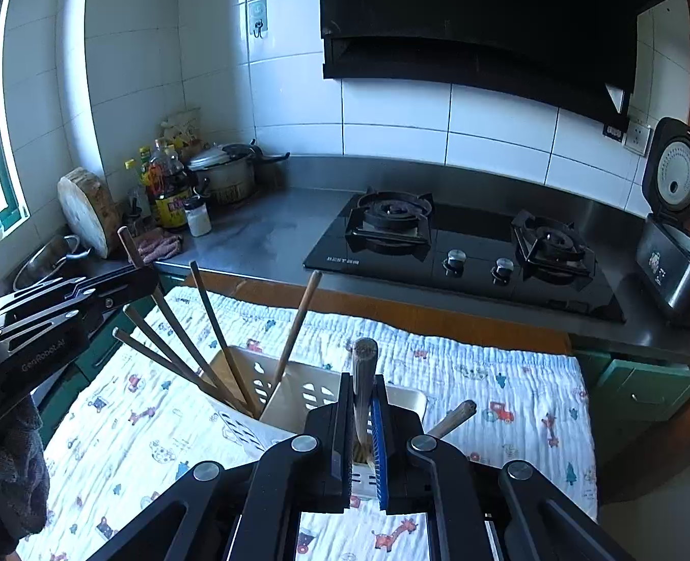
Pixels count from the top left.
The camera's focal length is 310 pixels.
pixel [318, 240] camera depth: 0.76 metres
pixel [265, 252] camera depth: 0.73 metres
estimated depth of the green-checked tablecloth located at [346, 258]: Not in view
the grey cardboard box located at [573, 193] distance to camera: Grey cardboard box not found
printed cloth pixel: [511, 392]
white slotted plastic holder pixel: [303, 392]
